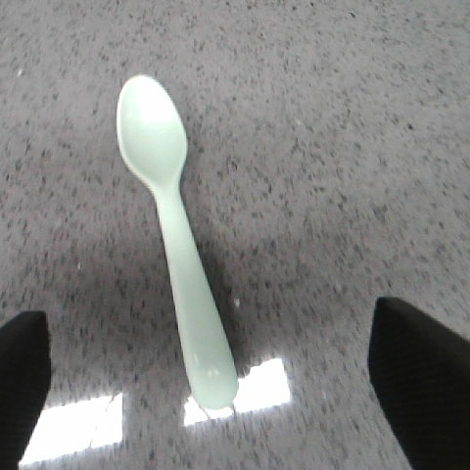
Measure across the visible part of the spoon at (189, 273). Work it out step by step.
Physical size ~ 16.1 cm
Endpoints: (134, 77), (227, 405)
Apparent size = sqrt((227 - 134)**2 + (405 - 77)**2) = 341 px
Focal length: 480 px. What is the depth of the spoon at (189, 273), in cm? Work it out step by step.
Depth = focal length * physical size / apparent size = 480 * 16.1 / 341 = 22.7 cm
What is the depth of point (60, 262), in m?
0.23
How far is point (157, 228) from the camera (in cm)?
23.6
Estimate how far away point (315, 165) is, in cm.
25.1
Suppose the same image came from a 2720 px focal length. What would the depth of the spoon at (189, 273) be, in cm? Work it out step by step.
Depth = focal length * physical size / apparent size = 2720 * 16.1 / 341 = 128.4 cm
